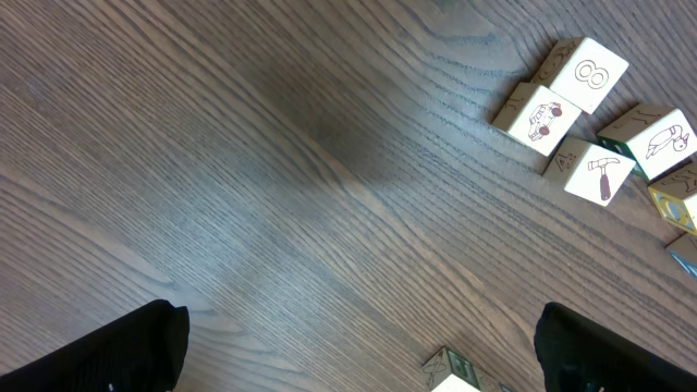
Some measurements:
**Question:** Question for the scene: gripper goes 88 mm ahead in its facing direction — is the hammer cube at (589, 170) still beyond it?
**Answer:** Yes

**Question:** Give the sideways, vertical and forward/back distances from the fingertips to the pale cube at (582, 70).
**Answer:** Move 125 mm to the right, 50 mm up and 129 mm forward.

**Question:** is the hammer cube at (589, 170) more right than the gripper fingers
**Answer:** Yes

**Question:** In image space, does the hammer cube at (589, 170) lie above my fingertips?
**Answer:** Yes.

